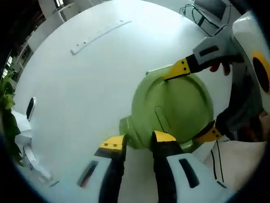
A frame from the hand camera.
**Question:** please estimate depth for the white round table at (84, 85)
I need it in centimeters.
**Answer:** Approximately 21.2 centimeters.

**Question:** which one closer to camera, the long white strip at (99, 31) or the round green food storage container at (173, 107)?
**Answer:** The round green food storage container is closer.

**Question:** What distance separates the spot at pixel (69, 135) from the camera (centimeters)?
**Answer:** It's roughly 17.1 centimeters from the lens.

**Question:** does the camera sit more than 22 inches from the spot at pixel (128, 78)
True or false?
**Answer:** False

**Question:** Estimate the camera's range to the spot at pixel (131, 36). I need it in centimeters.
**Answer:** Approximately 27.0 centimeters.

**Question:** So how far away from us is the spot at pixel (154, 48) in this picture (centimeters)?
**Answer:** Estimated at 25.9 centimeters.

